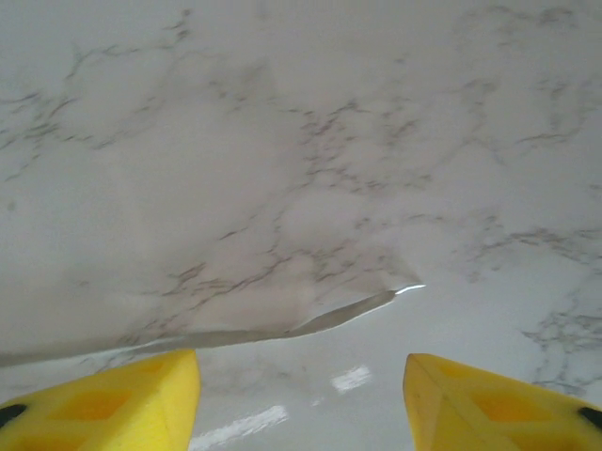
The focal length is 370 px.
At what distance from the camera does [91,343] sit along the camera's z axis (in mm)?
173

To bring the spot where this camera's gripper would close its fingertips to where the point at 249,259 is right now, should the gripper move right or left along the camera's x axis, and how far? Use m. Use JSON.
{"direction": "left", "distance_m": 0.026}

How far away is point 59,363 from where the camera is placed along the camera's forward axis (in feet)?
0.561

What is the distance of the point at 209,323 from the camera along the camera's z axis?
0.598 feet

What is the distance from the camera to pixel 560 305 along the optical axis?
0.216 metres

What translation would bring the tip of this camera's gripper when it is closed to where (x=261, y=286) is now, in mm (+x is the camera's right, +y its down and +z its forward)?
(-21, -7, 93)

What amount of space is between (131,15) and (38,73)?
50 mm

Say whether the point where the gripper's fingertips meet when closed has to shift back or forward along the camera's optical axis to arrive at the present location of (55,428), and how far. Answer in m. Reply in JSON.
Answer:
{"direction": "back", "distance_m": 0.032}

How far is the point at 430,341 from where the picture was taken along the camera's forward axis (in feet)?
0.663

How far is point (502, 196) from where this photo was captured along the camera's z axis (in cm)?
20.8

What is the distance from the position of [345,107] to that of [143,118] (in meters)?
0.100

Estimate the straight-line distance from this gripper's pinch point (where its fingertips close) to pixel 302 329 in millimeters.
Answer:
98

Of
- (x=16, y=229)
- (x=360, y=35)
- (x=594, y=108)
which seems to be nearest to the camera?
(x=16, y=229)

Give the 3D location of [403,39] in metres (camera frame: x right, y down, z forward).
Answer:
(0.055, -0.101, 0.197)

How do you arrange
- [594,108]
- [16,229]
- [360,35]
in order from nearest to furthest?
[16,229], [360,35], [594,108]

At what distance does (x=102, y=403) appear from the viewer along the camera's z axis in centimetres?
7.3

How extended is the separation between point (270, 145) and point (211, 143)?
29 millimetres

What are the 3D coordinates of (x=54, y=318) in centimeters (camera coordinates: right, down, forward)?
(-11.4, 4.2, 17.0)

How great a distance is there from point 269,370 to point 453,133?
16.0 centimetres

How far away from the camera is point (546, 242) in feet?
0.702

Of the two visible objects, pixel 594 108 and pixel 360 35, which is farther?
pixel 594 108

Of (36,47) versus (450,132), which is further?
(450,132)

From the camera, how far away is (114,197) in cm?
17.4

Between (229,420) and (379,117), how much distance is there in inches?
6.83

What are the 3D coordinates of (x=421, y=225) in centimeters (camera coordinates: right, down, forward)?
(6.6, -0.2, 20.0)

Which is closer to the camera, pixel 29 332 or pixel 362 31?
pixel 29 332

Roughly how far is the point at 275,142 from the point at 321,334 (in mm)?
101
